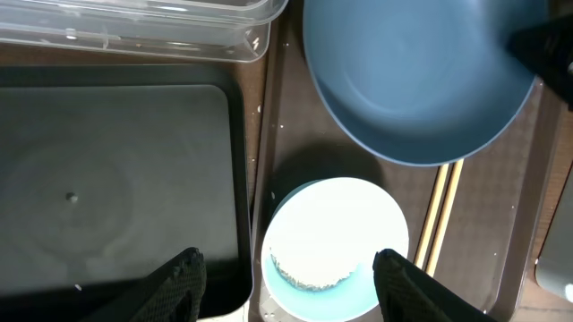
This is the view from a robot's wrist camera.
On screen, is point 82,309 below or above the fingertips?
In the image, point 82,309 is below the fingertips.
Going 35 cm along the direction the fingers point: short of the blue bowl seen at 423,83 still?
No
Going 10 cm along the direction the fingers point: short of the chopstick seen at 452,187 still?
Yes
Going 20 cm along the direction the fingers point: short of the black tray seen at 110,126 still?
No
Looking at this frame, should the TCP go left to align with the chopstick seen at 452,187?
No
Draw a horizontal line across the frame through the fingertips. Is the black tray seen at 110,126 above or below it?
In the frame, the black tray seen at 110,126 is above the fingertips.
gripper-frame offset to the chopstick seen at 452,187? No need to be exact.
The TCP reaches the chopstick seen at 452,187 after a tool-frame translation of 16 cm to the right, 8 cm down and 18 cm forward.
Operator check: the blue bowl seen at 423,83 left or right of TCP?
Easy: right.
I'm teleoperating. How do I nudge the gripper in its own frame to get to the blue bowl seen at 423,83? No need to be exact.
You'd move 12 cm to the right, 2 cm up and 20 cm forward.
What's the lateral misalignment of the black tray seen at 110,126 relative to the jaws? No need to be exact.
14 cm to the left, approximately.
